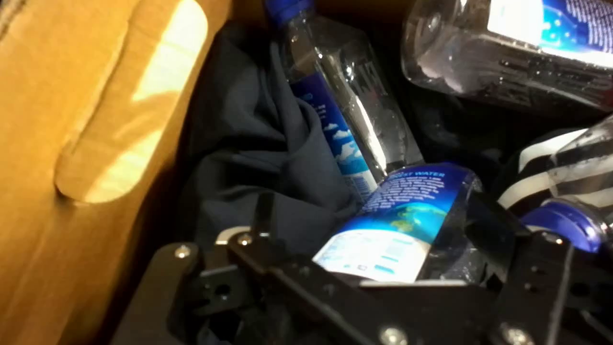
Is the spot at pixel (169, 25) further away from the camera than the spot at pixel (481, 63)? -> no
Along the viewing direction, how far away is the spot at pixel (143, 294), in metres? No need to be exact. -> approximately 0.09 meters
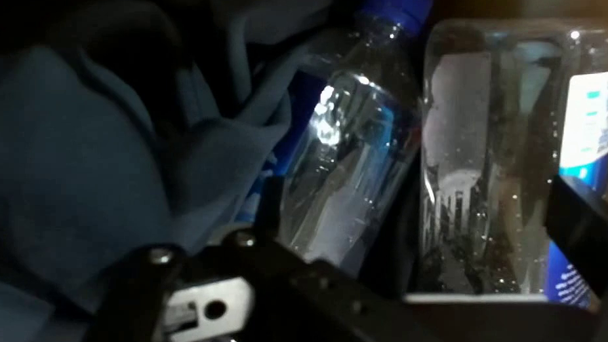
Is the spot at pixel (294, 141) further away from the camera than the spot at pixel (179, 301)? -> yes
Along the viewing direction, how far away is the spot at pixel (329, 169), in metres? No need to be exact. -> approximately 0.18 meters
